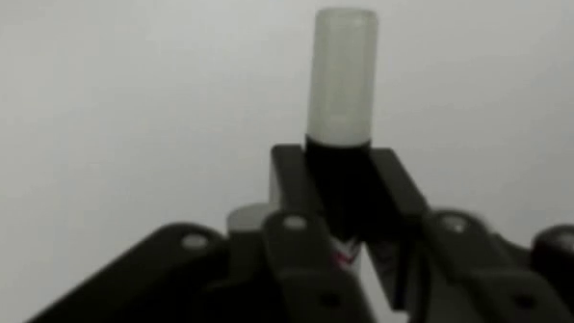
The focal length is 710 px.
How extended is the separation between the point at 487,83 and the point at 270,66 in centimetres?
9.4

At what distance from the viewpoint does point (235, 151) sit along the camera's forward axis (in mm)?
310

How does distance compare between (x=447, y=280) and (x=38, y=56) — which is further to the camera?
(x=38, y=56)

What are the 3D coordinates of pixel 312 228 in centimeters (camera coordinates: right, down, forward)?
(0.4, 1.2, 13.0)

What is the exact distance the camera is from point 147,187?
1.015 feet

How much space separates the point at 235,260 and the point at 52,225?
206 mm

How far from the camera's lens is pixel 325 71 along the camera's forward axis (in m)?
0.17

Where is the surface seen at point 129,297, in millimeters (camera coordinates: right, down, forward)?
(-24, 20, 105)

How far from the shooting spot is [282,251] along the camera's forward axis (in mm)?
121

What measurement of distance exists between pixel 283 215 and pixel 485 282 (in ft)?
0.13

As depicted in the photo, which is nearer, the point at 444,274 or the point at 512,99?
the point at 444,274

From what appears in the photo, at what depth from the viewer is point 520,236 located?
0.32m

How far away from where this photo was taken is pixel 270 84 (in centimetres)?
31.0

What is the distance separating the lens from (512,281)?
0.11 meters

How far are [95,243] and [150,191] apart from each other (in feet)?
0.11

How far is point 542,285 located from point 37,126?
249 millimetres

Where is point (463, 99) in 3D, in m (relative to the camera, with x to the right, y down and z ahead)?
(0.075, -0.027, 0.314)

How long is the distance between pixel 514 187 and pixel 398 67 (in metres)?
0.07

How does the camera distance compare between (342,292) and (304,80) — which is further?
(304,80)

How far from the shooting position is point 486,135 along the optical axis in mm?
315

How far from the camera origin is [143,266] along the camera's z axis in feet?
0.37
